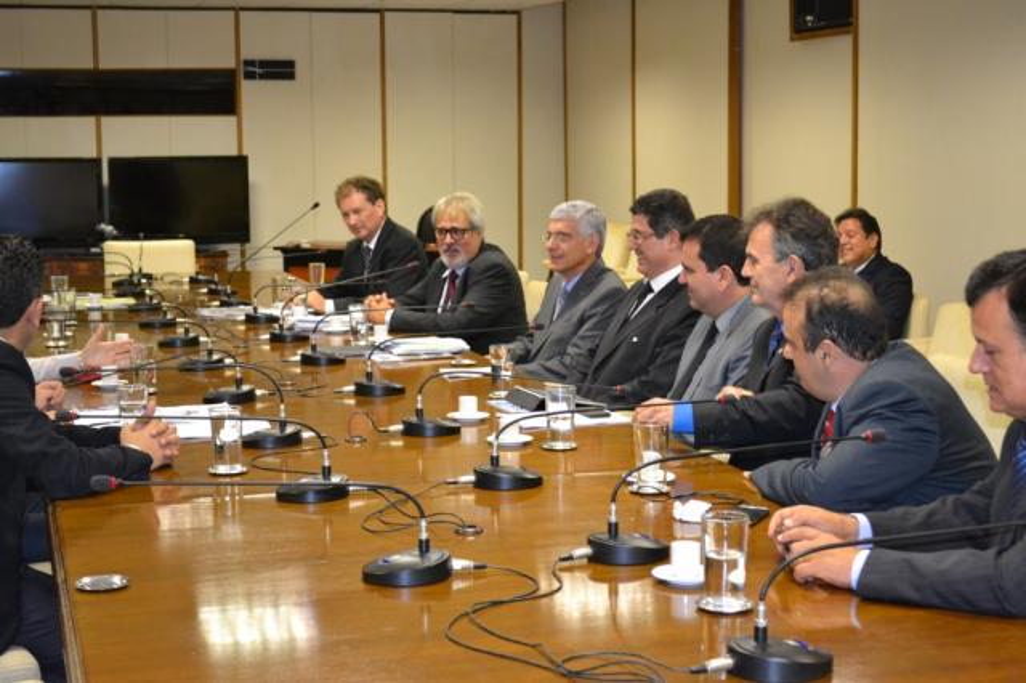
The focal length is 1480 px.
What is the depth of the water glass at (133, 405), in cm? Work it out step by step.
Endpoints: (131, 383), (131, 423)
Physical size ≈ 10.6 cm
Size in pixels = 423 − 383 = 40 px
Distance from the camera = focal length × physical size ÷ size in pixels = 1480 × 10.6 ÷ 40 = 392.2 cm
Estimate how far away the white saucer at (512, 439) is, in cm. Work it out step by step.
Endpoints: (486, 438), (533, 438)
Physical size ≈ 11.9 cm
Size in pixels = 533 − 486 = 47 px
Distance from the camera = focal length × physical size ÷ size in pixels = 1480 × 11.9 ÷ 47 = 374.7 cm
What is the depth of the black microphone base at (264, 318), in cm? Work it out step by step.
Endpoints: (244, 317), (280, 318)
Physical size ≈ 17.0 cm
Size in pixels = √((280 − 244)² + (318 − 317)²) = 36 px
Distance from the camera = focal length × physical size ÷ size in pixels = 1480 × 17.0 ÷ 36 = 698.9 cm
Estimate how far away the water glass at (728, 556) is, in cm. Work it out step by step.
Endpoints: (725, 509), (725, 615)
Physical size ≈ 16.4 cm
Size in pixels = 615 − 509 = 106 px
Distance from the camera = focal length × physical size ÷ size in pixels = 1480 × 16.4 ÷ 106 = 229.0 cm
